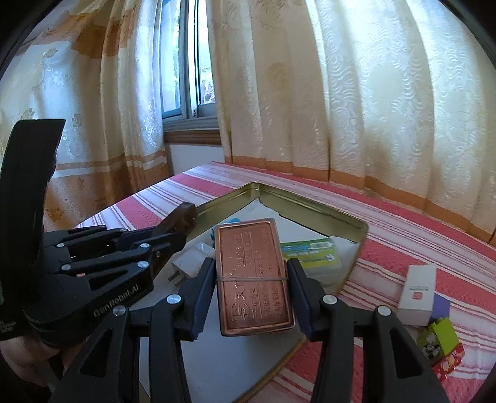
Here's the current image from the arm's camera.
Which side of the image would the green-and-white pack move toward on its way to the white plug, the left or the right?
left
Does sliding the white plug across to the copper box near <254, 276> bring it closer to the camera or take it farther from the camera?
closer
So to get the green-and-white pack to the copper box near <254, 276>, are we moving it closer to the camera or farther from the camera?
closer
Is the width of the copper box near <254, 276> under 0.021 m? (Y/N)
N.
